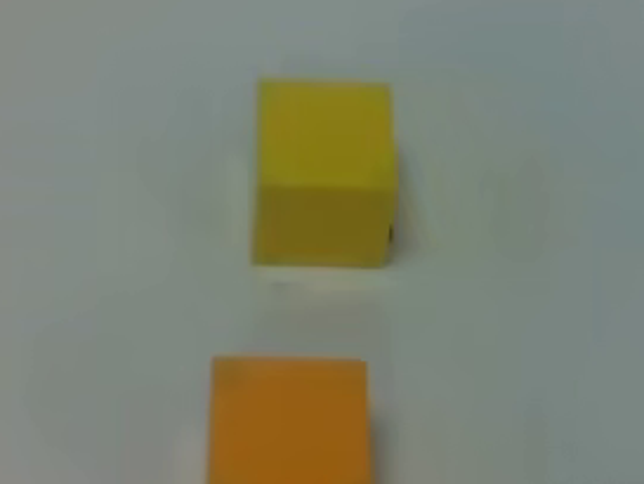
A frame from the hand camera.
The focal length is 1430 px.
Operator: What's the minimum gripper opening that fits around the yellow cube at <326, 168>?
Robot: 40 mm.
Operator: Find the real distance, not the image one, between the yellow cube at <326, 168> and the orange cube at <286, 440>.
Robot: 86 mm.
